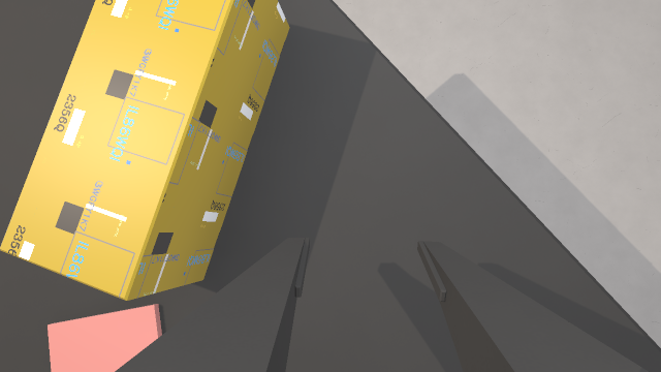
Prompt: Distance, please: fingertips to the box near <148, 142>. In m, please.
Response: Close to 0.090 m.

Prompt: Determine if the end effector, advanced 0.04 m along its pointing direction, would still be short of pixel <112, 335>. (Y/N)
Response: N

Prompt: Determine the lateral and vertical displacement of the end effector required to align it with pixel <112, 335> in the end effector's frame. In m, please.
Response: 0.126 m left and 0.066 m down to line up with pixel <112, 335>.

